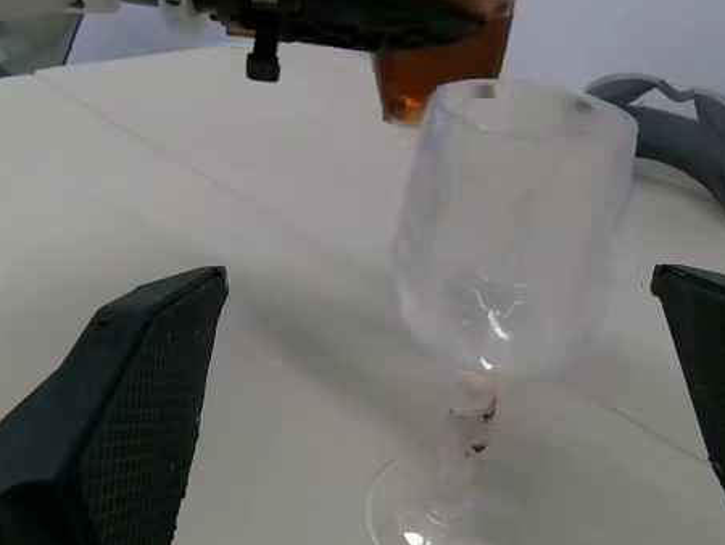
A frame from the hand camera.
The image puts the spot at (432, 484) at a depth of 27.0 cm.
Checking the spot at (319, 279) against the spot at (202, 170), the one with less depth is the spot at (319, 279).
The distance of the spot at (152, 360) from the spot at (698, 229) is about 50.8 cm.
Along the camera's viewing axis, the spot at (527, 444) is 29.2 cm out.
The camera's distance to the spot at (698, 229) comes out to 49.1 cm.
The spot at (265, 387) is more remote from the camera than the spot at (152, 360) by 23.3 cm.
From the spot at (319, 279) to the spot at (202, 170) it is 17.6 cm.
